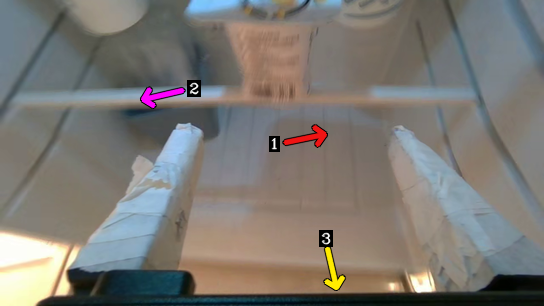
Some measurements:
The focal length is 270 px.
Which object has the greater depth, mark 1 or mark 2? Mark 1.
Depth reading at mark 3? 30.7 cm.
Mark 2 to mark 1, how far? 20.1 cm.
